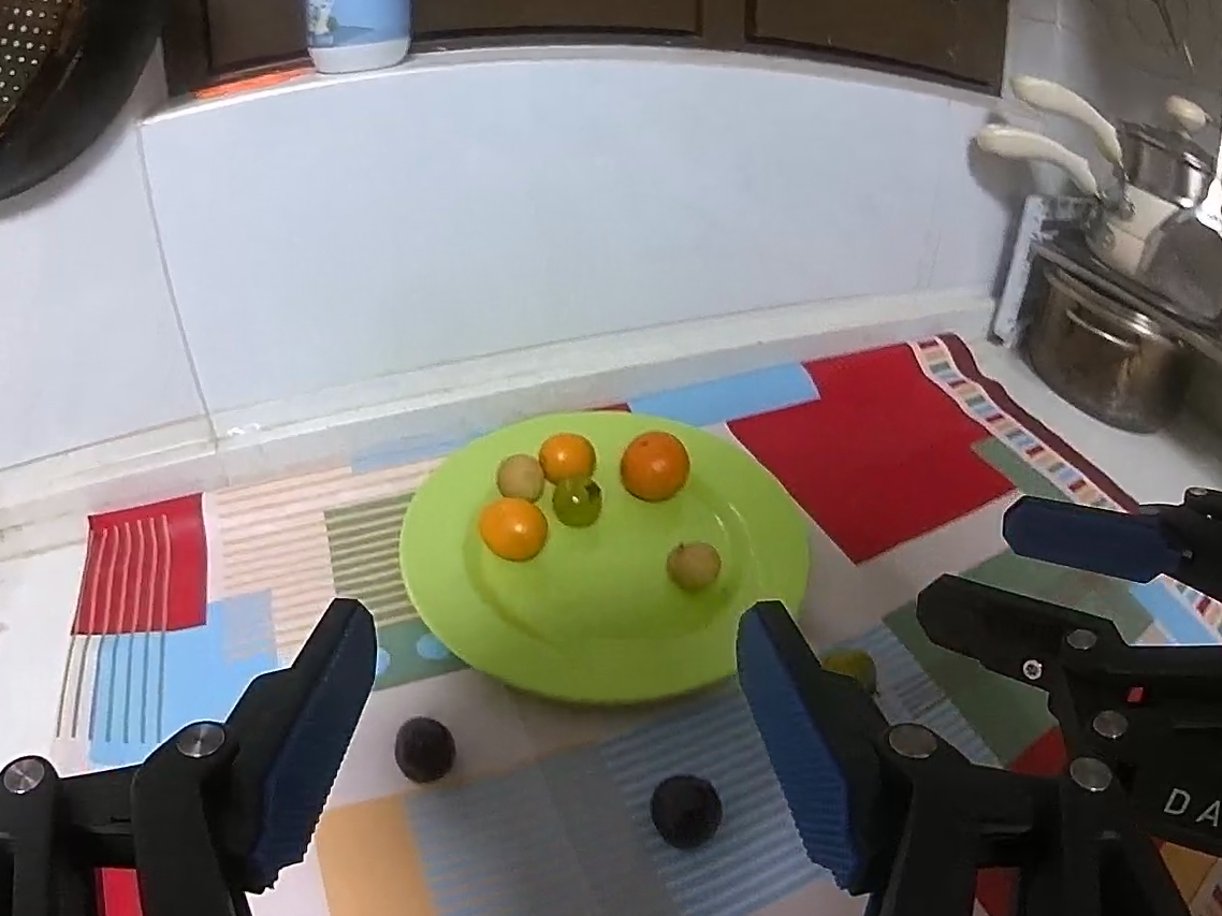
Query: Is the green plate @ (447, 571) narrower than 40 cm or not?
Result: Yes
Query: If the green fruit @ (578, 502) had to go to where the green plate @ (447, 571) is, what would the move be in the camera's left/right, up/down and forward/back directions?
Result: 7 cm to the left, 3 cm down and 3 cm back
